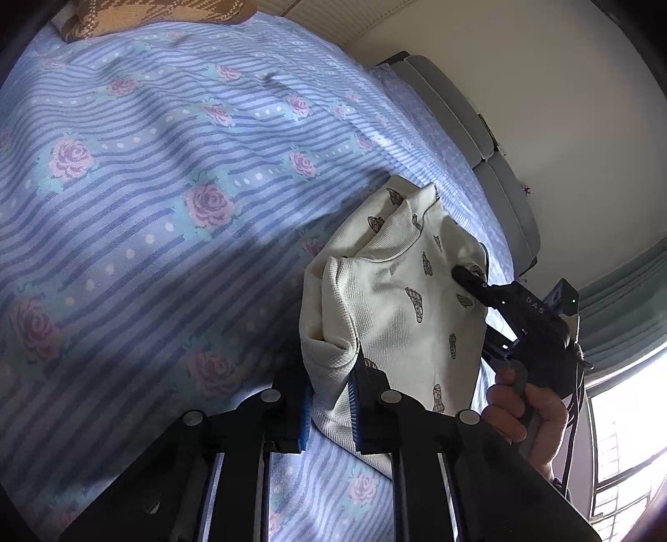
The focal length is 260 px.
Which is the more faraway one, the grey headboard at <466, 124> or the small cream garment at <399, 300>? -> The grey headboard.
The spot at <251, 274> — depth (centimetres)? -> 10.0 centimetres.
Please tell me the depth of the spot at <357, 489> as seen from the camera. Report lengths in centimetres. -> 9.7 centimetres.
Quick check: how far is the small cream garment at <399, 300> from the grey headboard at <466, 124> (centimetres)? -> 180.2 centimetres.
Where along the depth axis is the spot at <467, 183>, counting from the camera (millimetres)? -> 1084 millimetres.
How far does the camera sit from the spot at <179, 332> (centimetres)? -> 7.2 centimetres.
